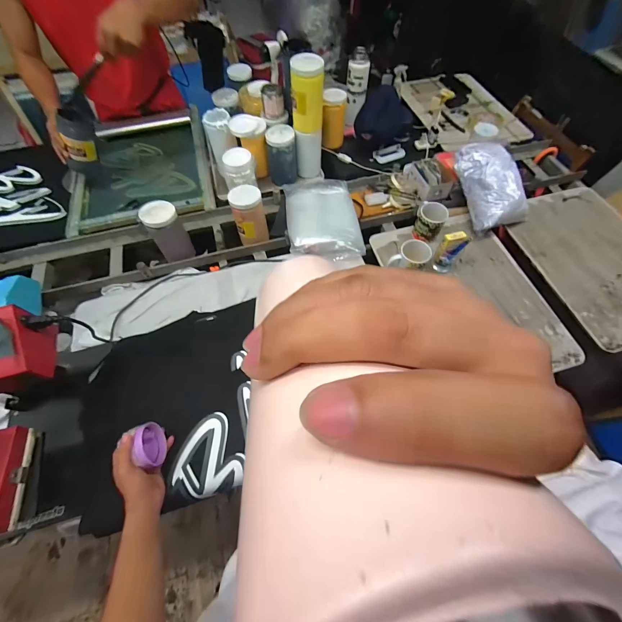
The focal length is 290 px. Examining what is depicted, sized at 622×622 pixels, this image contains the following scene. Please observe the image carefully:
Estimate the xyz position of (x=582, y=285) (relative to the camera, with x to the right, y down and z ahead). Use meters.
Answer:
(0.799, -0.076, 0.847)

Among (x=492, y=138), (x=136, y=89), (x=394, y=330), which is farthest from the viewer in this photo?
(x=136, y=89)

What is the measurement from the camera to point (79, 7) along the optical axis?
2.893 ft

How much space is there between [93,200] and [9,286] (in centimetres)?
43.0

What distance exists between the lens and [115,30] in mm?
705

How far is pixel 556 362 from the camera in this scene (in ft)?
2.48

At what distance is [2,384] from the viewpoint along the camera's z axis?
0.52m

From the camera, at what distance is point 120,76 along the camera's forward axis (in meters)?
1.02

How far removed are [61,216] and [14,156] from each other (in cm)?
57.9

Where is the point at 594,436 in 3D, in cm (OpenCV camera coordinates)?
(129.1, 56.9, 131.1)

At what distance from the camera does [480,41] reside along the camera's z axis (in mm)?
1674

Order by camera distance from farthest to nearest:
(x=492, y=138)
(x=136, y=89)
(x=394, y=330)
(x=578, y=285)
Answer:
(x=136, y=89), (x=492, y=138), (x=578, y=285), (x=394, y=330)

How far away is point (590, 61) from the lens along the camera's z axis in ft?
4.13

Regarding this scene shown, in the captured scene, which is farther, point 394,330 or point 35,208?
point 35,208

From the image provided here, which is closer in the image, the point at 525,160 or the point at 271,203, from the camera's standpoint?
the point at 271,203

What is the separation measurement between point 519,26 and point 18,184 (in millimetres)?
2446

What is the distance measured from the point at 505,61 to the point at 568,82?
423 mm

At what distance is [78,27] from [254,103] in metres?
0.57

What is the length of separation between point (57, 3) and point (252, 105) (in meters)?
0.61

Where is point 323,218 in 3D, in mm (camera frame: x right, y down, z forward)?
(39, -298, 927)

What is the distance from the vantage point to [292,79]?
2.676 feet

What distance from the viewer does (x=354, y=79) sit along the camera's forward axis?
1081 mm

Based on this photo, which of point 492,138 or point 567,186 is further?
point 567,186
